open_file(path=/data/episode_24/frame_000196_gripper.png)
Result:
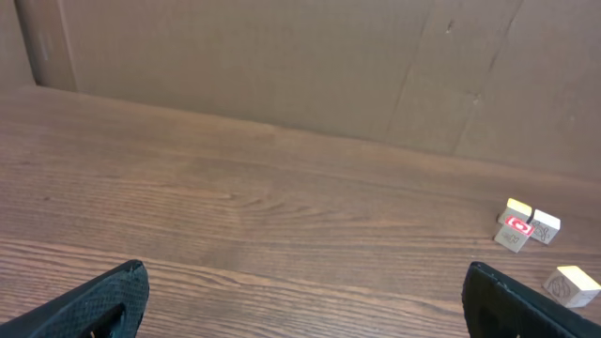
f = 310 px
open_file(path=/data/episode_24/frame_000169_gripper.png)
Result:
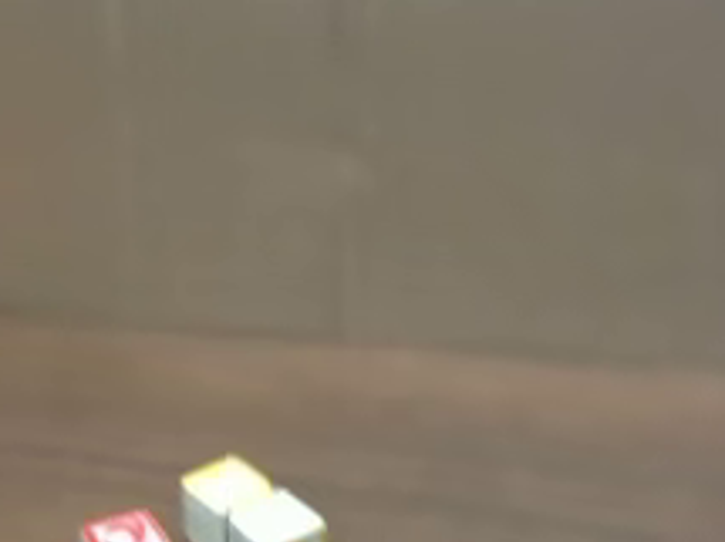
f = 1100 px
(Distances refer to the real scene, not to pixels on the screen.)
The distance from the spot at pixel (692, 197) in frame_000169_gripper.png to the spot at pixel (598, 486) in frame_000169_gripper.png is 17.2 centimetres.
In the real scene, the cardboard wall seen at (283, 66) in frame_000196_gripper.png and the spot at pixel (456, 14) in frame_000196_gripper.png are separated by 31.3 centimetres, point to point.
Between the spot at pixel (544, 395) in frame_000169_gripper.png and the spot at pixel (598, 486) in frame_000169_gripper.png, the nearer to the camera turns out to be the spot at pixel (598, 486) in frame_000169_gripper.png.
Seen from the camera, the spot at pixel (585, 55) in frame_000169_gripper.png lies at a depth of 59.7 centimetres.
